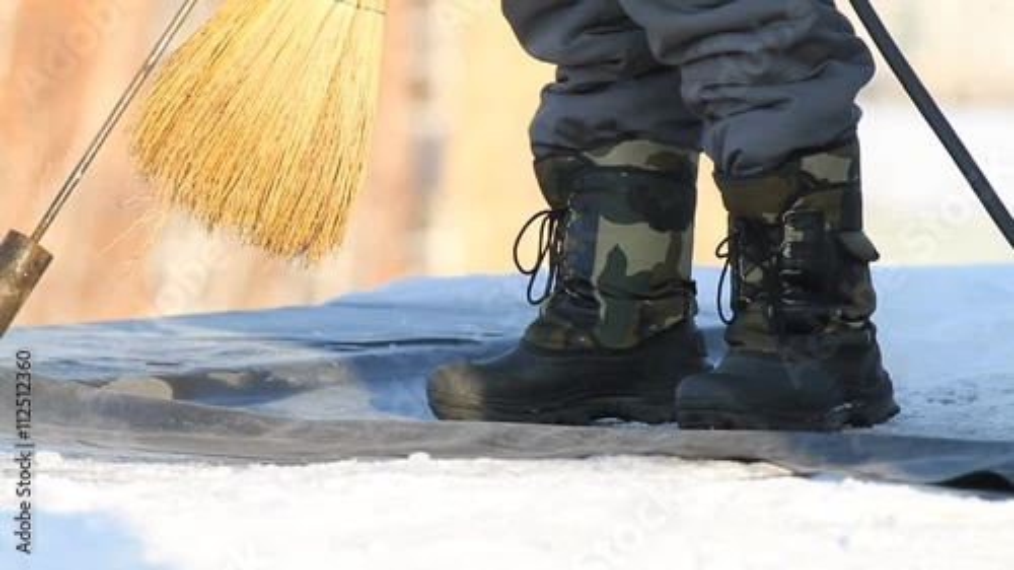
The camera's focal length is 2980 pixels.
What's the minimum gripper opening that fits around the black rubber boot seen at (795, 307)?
roughly 0.14 metres
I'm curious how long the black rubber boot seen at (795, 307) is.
roughly 0.28 metres
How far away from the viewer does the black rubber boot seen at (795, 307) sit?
roughly 3.07 metres
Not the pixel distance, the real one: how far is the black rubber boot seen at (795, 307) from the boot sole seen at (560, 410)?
roughly 0.30 metres
